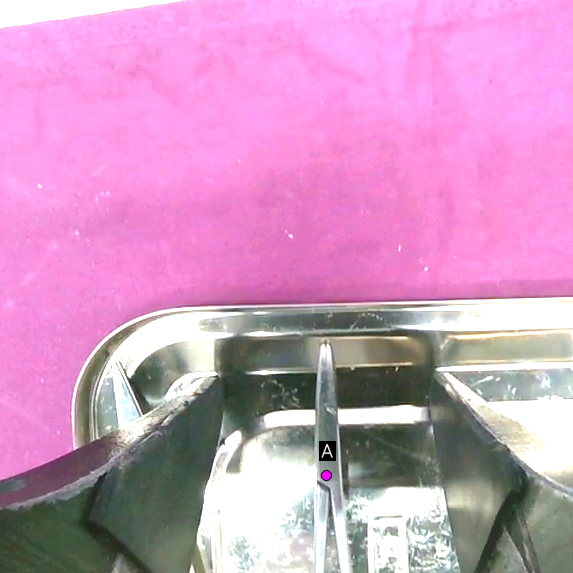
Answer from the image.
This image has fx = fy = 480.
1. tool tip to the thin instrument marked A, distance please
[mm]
Roughly 31mm
